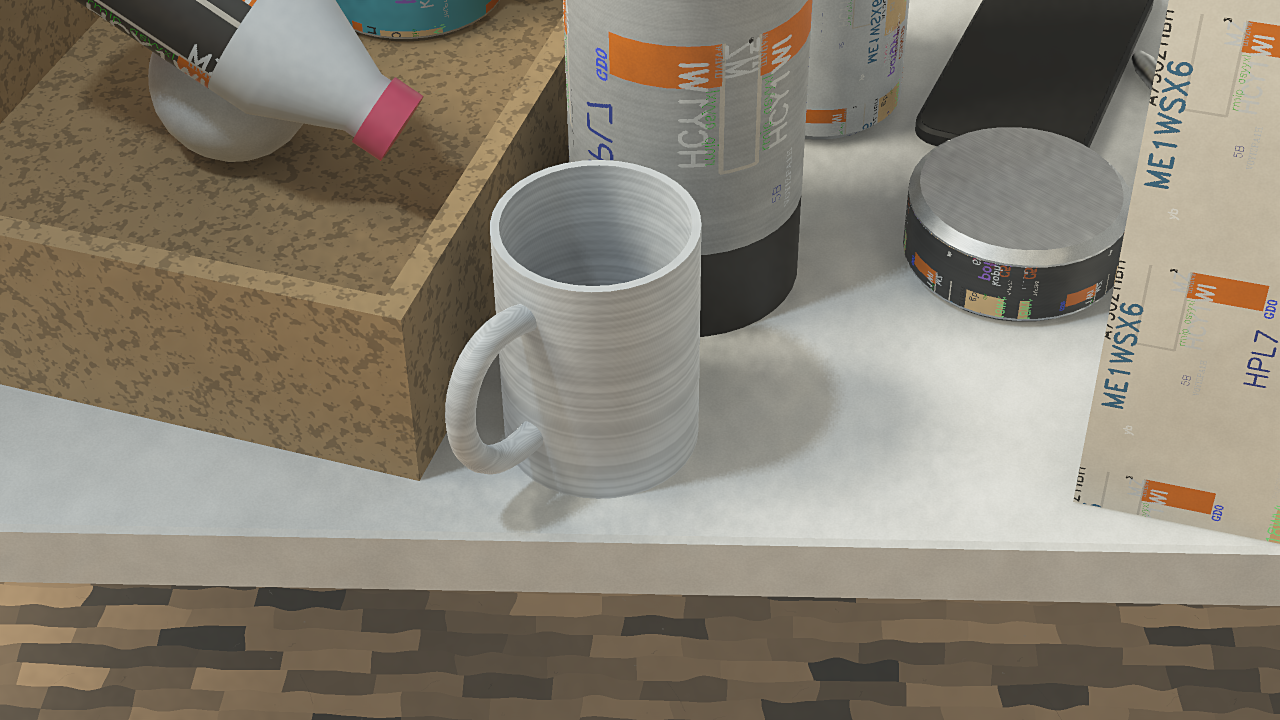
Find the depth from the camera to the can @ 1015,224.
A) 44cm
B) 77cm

B)

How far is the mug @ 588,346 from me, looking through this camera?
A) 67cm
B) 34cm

A)

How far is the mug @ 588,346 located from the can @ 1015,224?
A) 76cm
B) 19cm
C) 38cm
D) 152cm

B)

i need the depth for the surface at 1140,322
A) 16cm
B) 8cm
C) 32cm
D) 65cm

D)

